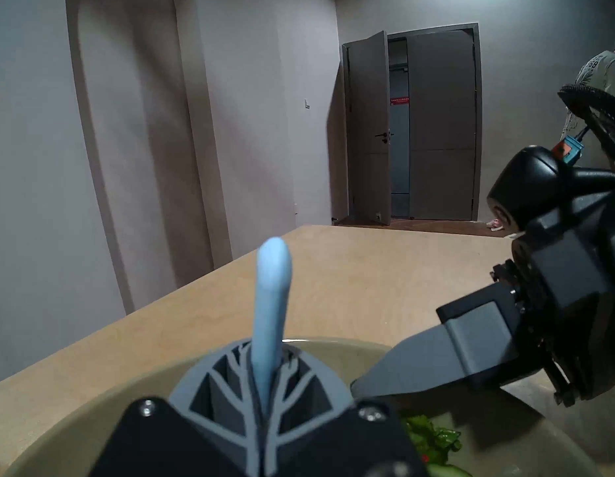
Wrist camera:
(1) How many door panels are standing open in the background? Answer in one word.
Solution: One
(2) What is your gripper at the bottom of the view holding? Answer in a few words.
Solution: A light blue rounded handle
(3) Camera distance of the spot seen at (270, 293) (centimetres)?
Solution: That's 9 cm.
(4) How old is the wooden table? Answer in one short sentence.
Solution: I can't tell the table's age from this photo.
